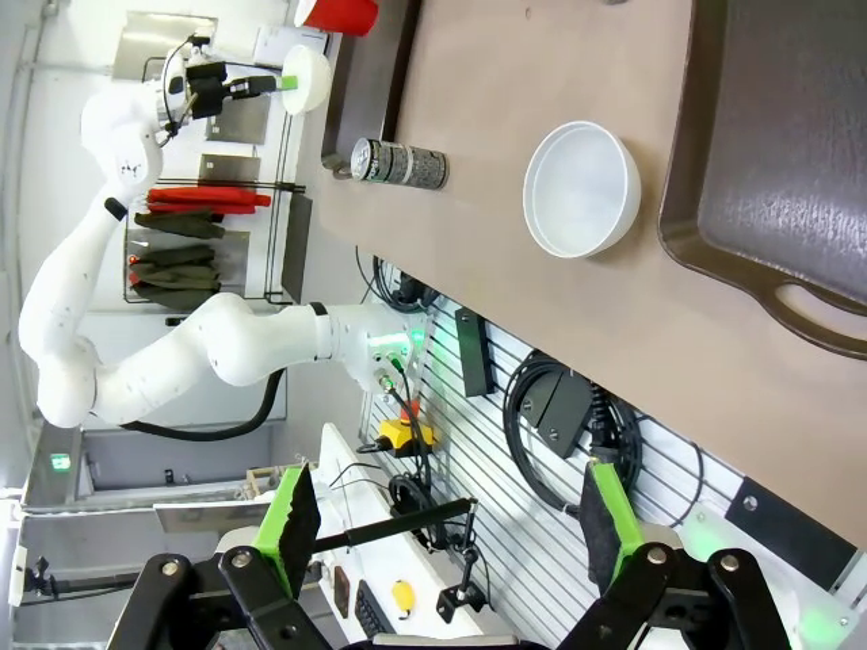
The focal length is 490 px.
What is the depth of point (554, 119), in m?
0.447
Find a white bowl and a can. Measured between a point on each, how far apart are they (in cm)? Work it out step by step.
White bowl: pixel (583, 183), depth ≈ 42.0 cm
Can: pixel (393, 163), depth ≈ 57.4 cm
Offset across the image ≈ 19.9 cm
Depth offset = 57.4 − 42.0 = 15.4 cm
Distance = √(offset across the image² + depth offset²) = √(19.9² + 15.4²) = 25.2 cm
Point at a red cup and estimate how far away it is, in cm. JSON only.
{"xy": [347, 16], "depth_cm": 75.3}
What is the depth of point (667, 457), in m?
0.514
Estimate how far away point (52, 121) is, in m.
2.651
